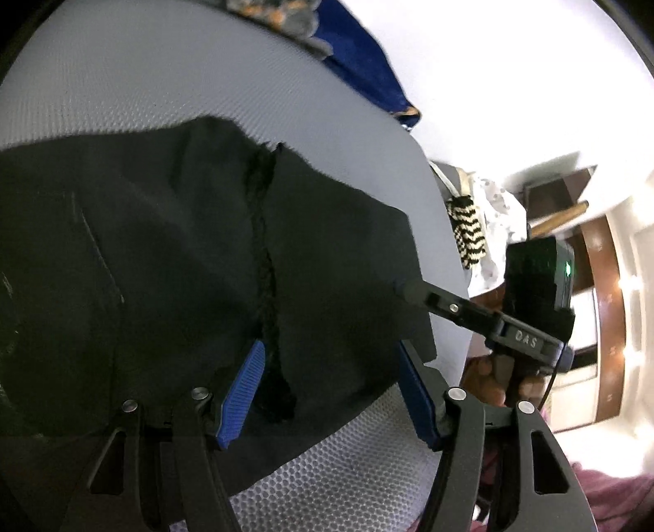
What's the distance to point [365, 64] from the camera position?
The camera is 38.8 centimeters from point [365, 64].
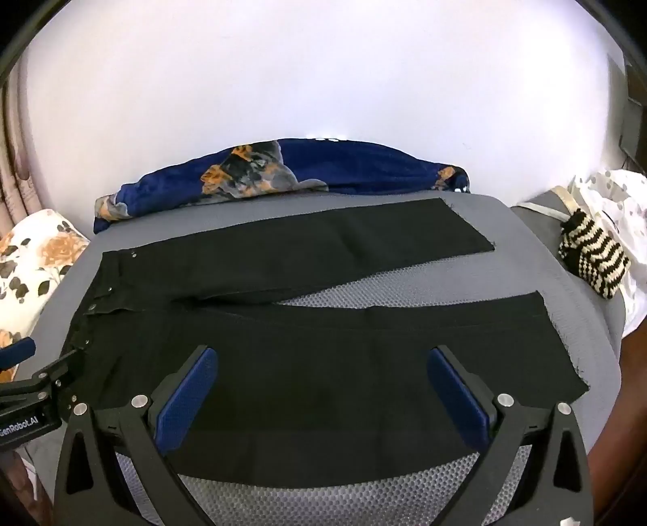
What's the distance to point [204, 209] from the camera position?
The camera is 53.3 centimeters from point [204, 209].
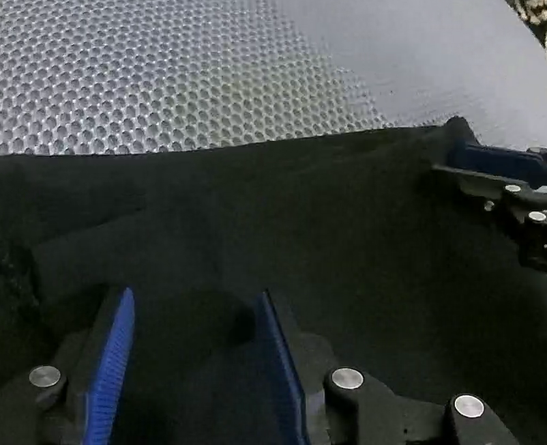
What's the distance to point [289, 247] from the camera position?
The camera is 15.5 centimeters from point [289, 247].
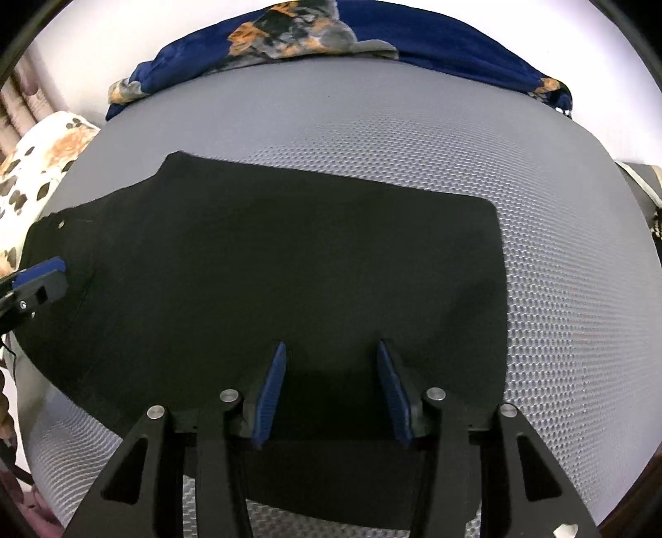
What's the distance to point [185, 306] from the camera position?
The camera is 14.1 centimeters from point [185, 306].
